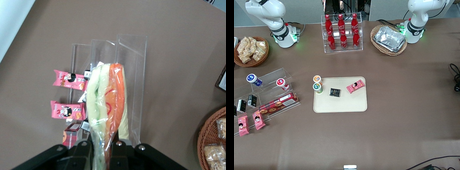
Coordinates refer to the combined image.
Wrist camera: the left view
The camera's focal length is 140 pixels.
point-to-point distance the stand located at <132, 81>–the spot at pixel <171, 114> (cm): 18.5
lens-to-spot at pixel <171, 114> distance (cm): 49.2
the spot at pixel <116, 145>–the sandwich located at <107, 102> distance (cm): 5.0
the sandwich located at <107, 102> or the stand located at <132, 81> nearer camera: sandwich
